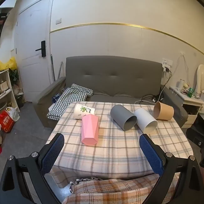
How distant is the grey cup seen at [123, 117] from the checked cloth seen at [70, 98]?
It comes to 26.3 inches.

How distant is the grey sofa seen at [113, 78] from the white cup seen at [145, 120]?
It comes to 30.6 inches.

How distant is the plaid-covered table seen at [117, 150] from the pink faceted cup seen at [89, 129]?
It comes to 4.4 inches.

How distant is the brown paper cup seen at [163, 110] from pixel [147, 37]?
It comes to 37.9 inches.

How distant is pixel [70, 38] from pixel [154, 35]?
It comes to 39.8 inches.

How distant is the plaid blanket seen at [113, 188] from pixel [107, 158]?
It comes to 4.0 inches.

